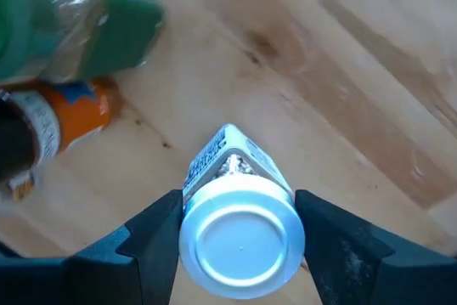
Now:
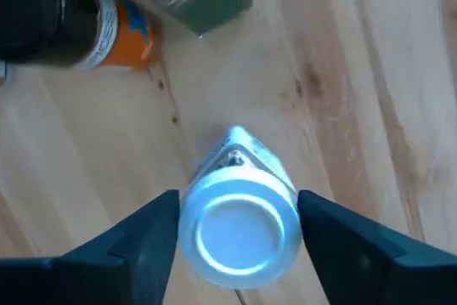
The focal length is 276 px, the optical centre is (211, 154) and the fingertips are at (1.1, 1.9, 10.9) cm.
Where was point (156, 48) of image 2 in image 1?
[115, 96]
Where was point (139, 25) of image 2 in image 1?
[81, 93]
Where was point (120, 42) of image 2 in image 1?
[66, 120]
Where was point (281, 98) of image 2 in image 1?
[244, 77]
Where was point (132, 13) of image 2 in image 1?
[70, 87]
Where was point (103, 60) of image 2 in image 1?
[60, 144]
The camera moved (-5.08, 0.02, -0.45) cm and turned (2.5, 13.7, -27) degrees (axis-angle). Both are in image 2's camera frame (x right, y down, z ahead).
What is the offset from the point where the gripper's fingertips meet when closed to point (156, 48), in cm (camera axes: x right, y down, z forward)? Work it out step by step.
Same point in image 1: (115, 96)
Lens distortion: small
With the camera's turn undone = (115, 96) rotated by (-2.5, -13.7, 27) degrees = (77, 46)
Parallax in x = 77 - 156 = -79 px
Pixels from centre = 77 - 211 = -134 px
Depth = (focal length * move right - pixels from centre * move ahead) / parallax = (276 * (-5.08) - (-134) * (-0.45)) / (-79) = (-1402.08 - 60.3) / (-79) = -1462.38 / (-79) = 18.5 cm
Right of the camera = (x - centre x) * depth / focal length = (156 - 211) * 18.5 / 276 = -3.7 cm
Down from the camera = (y - centre y) * depth / focal length = (48 - 154) * 18.5 / 276 = -7.1 cm
From the fingertips = (right, down, depth) - fingertips = (-3.7, -7.1, 18.5) - (1.1, 1.9, 10.9) = (-4.8, -9.0, 7.6) cm
Is that point where the fingertips would close? no
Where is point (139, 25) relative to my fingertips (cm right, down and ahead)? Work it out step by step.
Same point in image 1: (81, 93)
Lens distortion: small
With the camera's turn undone = (81, 93) rotated by (-2.5, -13.7, 27) degrees = (41, 22)
Parallax in x = 41 - 139 = -98 px
Pixels from centre = 41 - 211 = -170 px
Depth = (focal length * move right - pixels from centre * move ahead) / parallax = (276 * (-5.08) - (-170) * (-0.45)) / (-98) = (-1402.08 - 76.5) / (-98) = -1478.58 / (-98) = 15.1 cm
Right of the camera = (x - centre x) * depth / focal length = (139 - 211) * 15.1 / 276 = -3.9 cm
Down from the camera = (y - centre y) * depth / focal length = (25 - 154) * 15.1 / 276 = -7.1 cm
From the fingertips = (right, down, depth) - fingertips = (-3.9, -7.1, 15.1) - (1.1, 1.9, 10.9) = (-5.0, -9.0, 4.2) cm
Is that point where the fingertips would close? no
